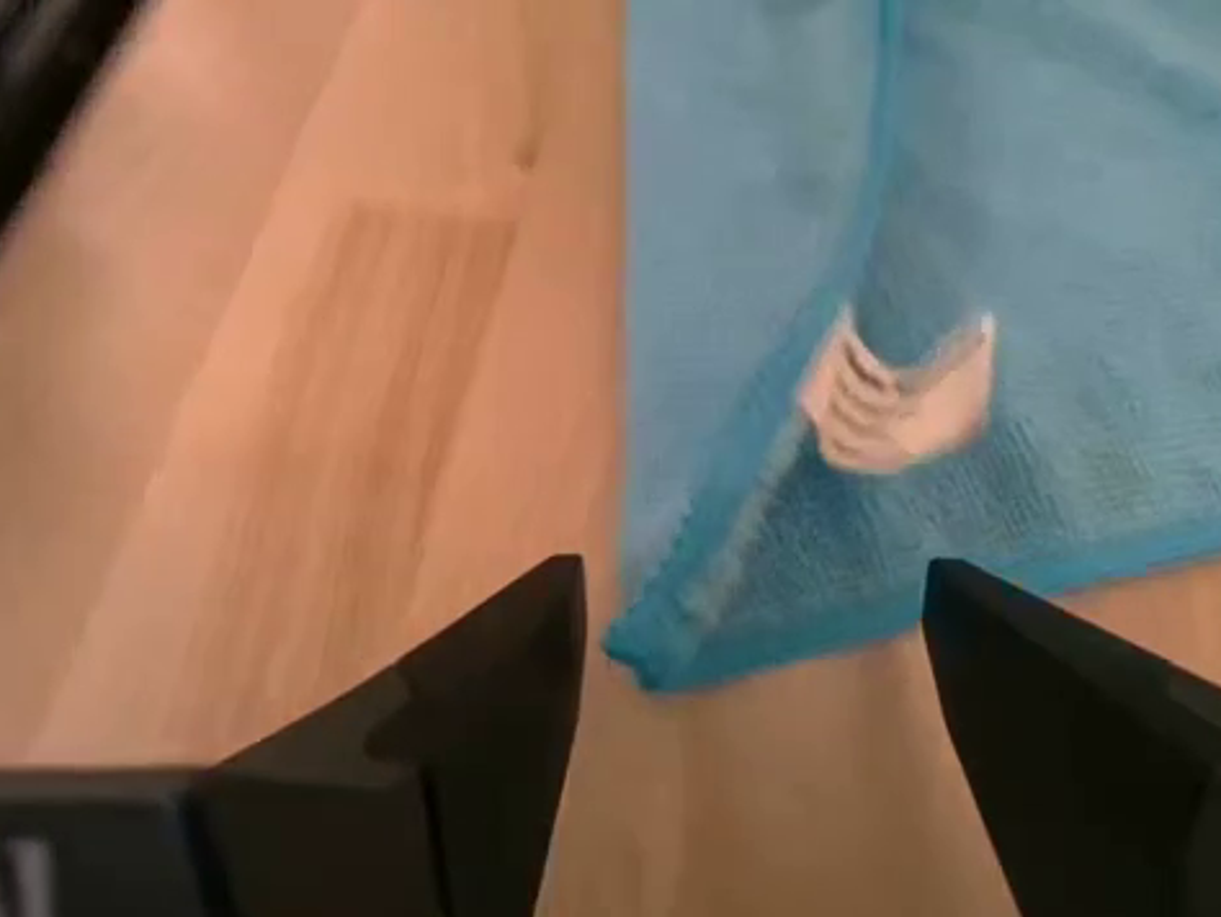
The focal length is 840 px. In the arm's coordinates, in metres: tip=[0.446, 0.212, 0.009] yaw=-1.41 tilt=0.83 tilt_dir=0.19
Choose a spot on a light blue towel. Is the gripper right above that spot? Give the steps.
Light blue towel: pixel (1188, 179)
Spot straight below the gripper: (770, 628)
Gap right in the image ≈ 0.081 m
Gap up in the image ≈ 0.084 m
Image right, in the arm's axes = (cos(yaw), sin(yaw)) = (cos(-1.41), sin(-1.41)) = (0.160, -0.987)
Image up, in the arm's axes = (-sin(yaw), cos(yaw)) = (0.987, 0.160)
Move = gap right * image right + gap up * image up = 0.081 * (0.160, -0.987) + 0.084 * (0.987, 0.160) = (0.096, -0.067) m
Target = tip + move = (0.446, 0.212) + (0.096, -0.067) = (0.542, 0.145) m
Length of the move = sqrt(0.096^2 + (-0.067)^2) = 0.117 m
Lined up (within 0.02 m)? 0.117 >= 0.02, so no
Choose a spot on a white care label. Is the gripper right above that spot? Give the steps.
White care label: pixel (895, 415)
Spot straight below the gripper: (770, 628)
Gap right in the image ≈ 0.019 m
Gap up in the image ≈ 0.030 m
Image right, in the arm's axes = (cos(yaw), sin(yaw)) = (cos(-1.41), sin(-1.41)) = (0.160, -0.987)
Image up, in the arm's axes = (-sin(yaw), cos(yaw)) = (0.987, 0.160)
Move = gap right * image right + gap up * image up = 0.019 * (0.160, -0.987) + 0.030 * (0.987, 0.160) = (0.033, -0.014) m
Target = tip + move = (0.446, 0.212) + (0.033, -0.014) = (0.479, 0.198) m
Length of the move = sqrt(0.033^2 + (-0.014)^2) = 0.036 m
Lined up (within 0.02 m)? 0.036 >= 0.02, so no
